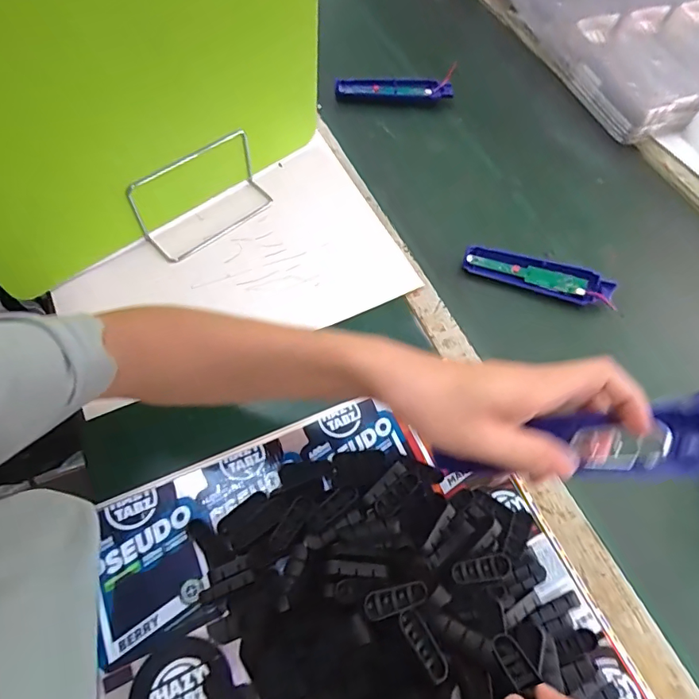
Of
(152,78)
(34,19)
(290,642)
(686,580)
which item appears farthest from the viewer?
(686,580)

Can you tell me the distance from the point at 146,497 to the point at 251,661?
153 mm

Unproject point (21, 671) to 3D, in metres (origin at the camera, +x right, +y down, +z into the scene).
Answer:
(-0.216, 0.212, 0.306)

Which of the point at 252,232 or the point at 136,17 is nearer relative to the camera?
the point at 136,17

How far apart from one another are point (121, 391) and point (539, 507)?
37.0 cm

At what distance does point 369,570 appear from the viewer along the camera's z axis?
1.131ft

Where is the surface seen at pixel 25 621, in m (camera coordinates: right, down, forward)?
(-0.218, 0.184, 0.313)

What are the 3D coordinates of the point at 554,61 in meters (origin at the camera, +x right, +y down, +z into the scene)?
(0.332, -0.467, 0.753)

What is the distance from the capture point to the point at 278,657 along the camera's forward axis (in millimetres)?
331

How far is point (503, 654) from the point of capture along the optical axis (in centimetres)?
27.6

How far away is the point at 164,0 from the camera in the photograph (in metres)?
0.273

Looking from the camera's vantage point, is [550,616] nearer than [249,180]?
Yes

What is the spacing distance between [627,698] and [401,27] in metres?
1.053

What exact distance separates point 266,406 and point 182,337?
0.220 meters

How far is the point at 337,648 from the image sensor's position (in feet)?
1.066

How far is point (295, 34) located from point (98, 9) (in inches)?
7.09

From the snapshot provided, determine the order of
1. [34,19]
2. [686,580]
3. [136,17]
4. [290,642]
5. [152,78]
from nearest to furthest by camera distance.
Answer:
1. [34,19]
2. [136,17]
3. [290,642]
4. [152,78]
5. [686,580]

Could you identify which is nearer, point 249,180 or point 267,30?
point 267,30

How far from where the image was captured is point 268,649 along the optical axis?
333mm

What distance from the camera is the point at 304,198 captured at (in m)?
0.569

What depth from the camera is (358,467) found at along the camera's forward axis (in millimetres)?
410

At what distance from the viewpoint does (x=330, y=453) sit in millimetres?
423

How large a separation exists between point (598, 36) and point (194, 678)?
963mm
